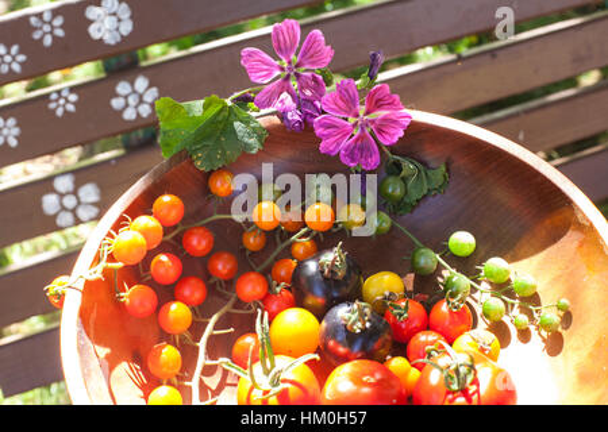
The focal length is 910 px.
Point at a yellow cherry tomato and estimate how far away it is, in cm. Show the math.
Position in the image: (478, 343)
Edges: (456, 339), (499, 347)
Size in pixels = √((499 − 456)² + (347 − 339)²) = 44 px
True size ≈ 2.6 cm
Depth = focal length × true size ÷ size in pixels = 910 × 2.6 ÷ 44 = 53.8 cm
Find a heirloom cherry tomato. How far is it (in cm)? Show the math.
Position in the image: (464, 381)
Edges: (418, 381), (512, 382)
Size in pixels = √((512 − 418)² + (382 − 381)²) = 94 px
True size ≈ 5.2 cm
Depth = focal length × true size ÷ size in pixels = 910 × 5.2 ÷ 94 = 50.3 cm
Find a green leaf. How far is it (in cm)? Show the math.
Position in the image: (208, 131)
Edges: (161, 123), (264, 139)
Size in pixels = √((264 − 161)² + (139 − 123)²) = 104 px
True size ≈ 6.5 cm
Depth = focal length × true size ÷ size in pixels = 910 × 6.5 ÷ 104 = 56.9 cm
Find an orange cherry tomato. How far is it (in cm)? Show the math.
Position in the image: (164, 361)
Edges: (161, 343), (166, 378)
Size in pixels = √((166 − 161)² + (378 − 343)²) = 35 px
True size ≈ 2.1 cm
Depth = focal length × true size ÷ size in pixels = 910 × 2.1 ÷ 35 = 54.6 cm
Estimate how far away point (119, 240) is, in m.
0.531
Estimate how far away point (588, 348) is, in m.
0.526
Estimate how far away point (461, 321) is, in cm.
54.8
